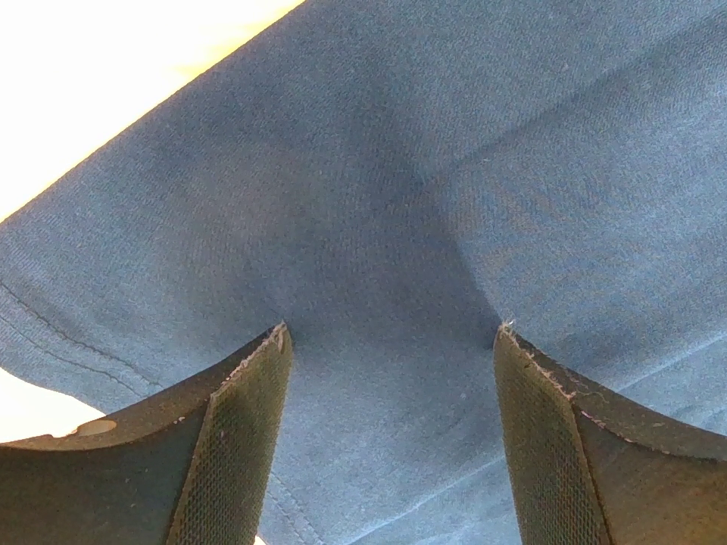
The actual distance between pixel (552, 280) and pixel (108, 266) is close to 5.0 inches.
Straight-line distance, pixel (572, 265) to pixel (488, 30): 2.6 inches.
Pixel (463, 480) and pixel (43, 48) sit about 7.2 inches from each other.
